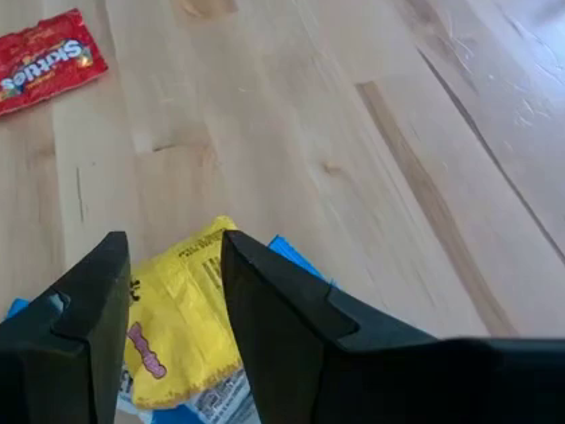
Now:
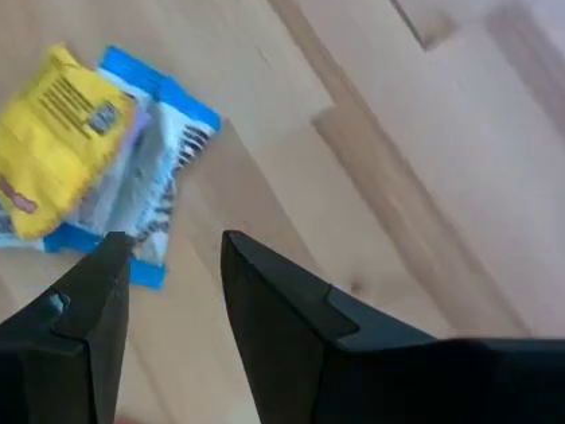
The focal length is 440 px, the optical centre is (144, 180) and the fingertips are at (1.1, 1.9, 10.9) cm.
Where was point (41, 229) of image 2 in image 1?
[158, 400]
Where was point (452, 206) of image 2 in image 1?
out of view
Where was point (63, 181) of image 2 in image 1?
[207, 358]
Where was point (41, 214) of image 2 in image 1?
[167, 384]
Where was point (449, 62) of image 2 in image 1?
out of view
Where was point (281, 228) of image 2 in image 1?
out of view
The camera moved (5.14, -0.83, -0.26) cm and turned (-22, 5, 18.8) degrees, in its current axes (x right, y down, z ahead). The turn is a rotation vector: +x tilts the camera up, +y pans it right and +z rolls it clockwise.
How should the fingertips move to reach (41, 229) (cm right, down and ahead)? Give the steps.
Match in image 1: (158, 400)
Lens distortion: small
Without the rotation = (158, 400) rotated by (22, -5, -18.8) degrees = (157, 209)
Shift in x = 157 − 41 = 116 px
Pixels from centre = 157 − 144 = 13 px
Depth = (focal length × move right − pixels from centre × move ahead) ÷ shift = (440 × 5.14 − 13 × (-0.26)) ÷ 116 = (2261.6 − (-3.38)) ÷ 116 = 2264.98 ÷ 116 = 19.5 cm
Right of the camera = (x − centre x) × depth ÷ focal length = (41 − 144) × 19.5 ÷ 440 = -4.6 cm
Down from the camera = (y − centre y) × depth ÷ focal length = (229 − 180) × 19.5 ÷ 440 = 2.2 cm
From the fingertips = (right, down, depth) − fingertips = (-4.6, 2.2, 19.5) − (1.1, 1.9, 10.9) = (-5.7, 0.3, 8.6) cm
Between the fingers? no
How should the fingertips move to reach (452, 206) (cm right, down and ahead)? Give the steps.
Match in image 1: out of view, so can't triangulate
Estimated depth ≈ 18.4 cm
Right of the camera = (x − centre x) × depth ÷ focal length = (452 − 144) × 18.4 ÷ 440 = 12.9 cm
Down from the camera = (y − centre y) × depth ÷ focal length = (206 − 180) × 18.4 ÷ 440 = 1.1 cm
From the fingertips = (right, down, depth) − fingertips = (12.9, 1.1, 18.4) − (1.1, 1.9, 10.9) = (11.8, -0.8, 7.5) cm
Between the fingers? no
